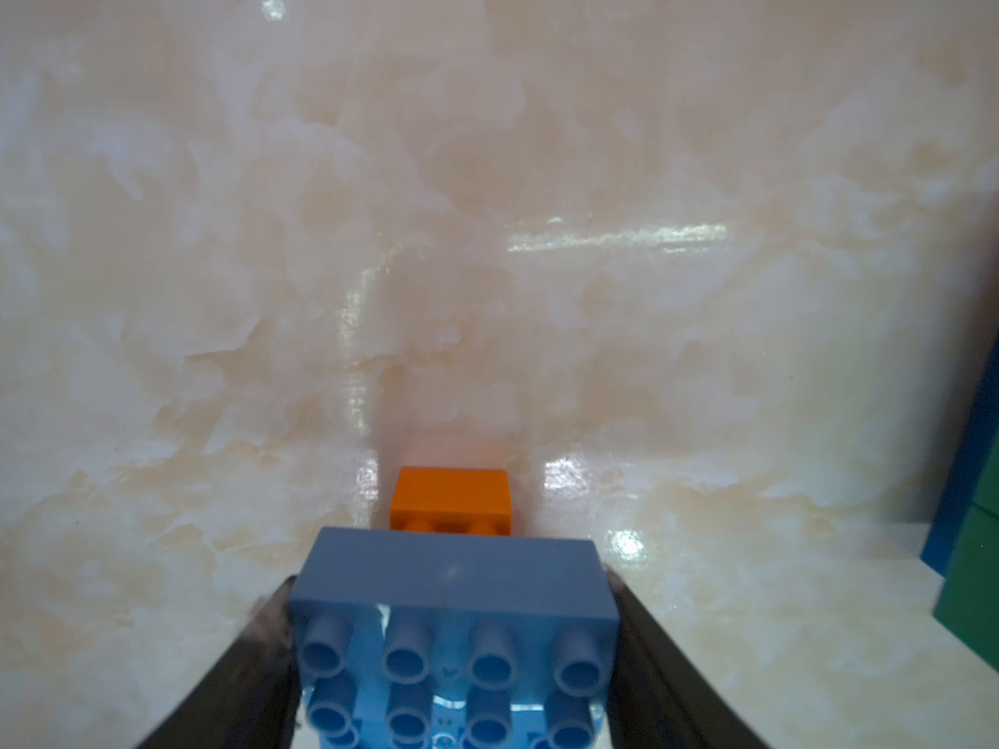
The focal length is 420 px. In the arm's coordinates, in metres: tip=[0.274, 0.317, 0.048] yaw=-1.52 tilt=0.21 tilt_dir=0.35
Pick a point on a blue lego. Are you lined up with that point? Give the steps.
Blue lego: at (457, 635)
Where the gripper would land: (442, 608)
Offset right in the picture ≈ 0.004 m
Offset up in the picture ≈ 0.012 m, after correcting for the viewing angle (in raw pixels, the point is below the landing spot)
Picture right, in the arm's axes = (cos(yaw), sin(yaw)) = (cos(-1.52), sin(-1.52)) = (0.051, -0.999)
Picture up, in the arm's axes = (-sin(yaw), cos(yaw)) = (0.999, 0.051)
Move = offset right · picture right + offset up · picture up = 0.004 · (0.051, -0.999) + 0.012 · (0.999, 0.051) = (0.012, -0.003) m
Goal = tip + move = (0.274, 0.317) + (0.012, -0.003) = (0.286, 0.314) m
Distance to move = √(0.012² + (-0.003)²) = 0.012 m
Lined up (within 0.02 m)? 0.012 < 0.02, so yes
